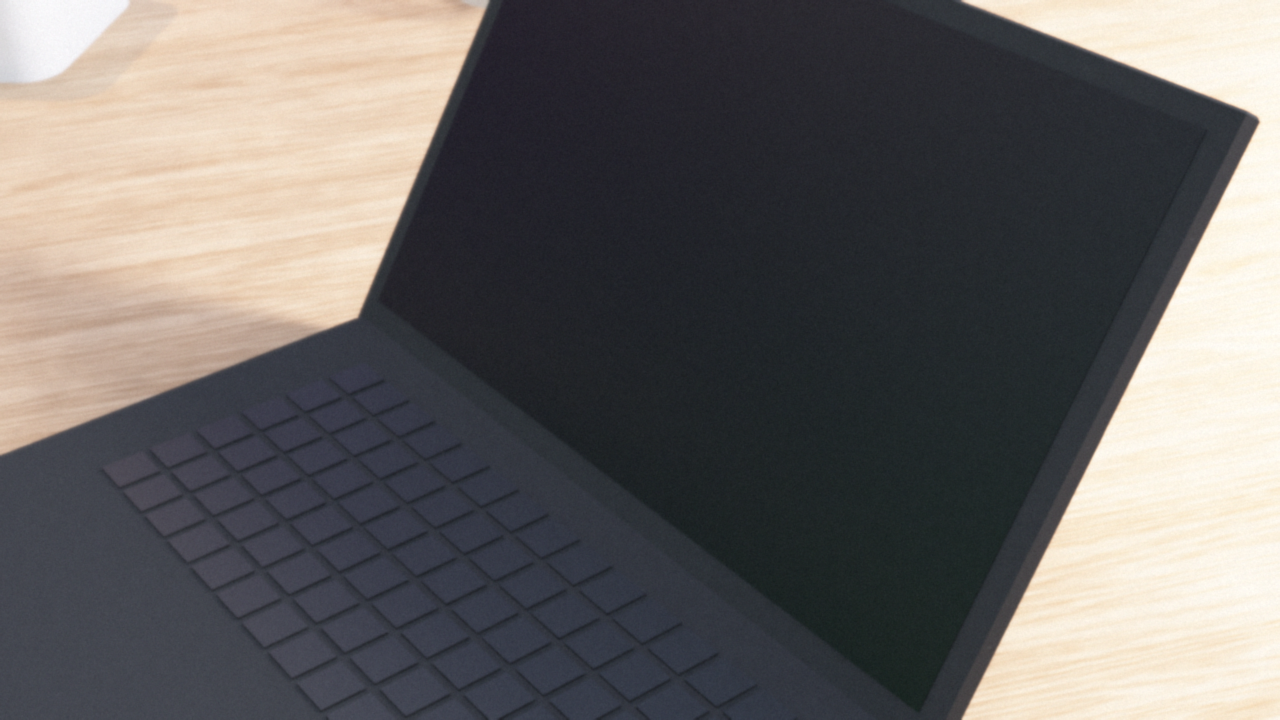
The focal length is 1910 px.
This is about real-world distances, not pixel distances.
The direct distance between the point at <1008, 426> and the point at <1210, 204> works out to 85 mm.
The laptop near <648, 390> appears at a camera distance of 665 mm.
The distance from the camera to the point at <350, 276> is 844 mm.
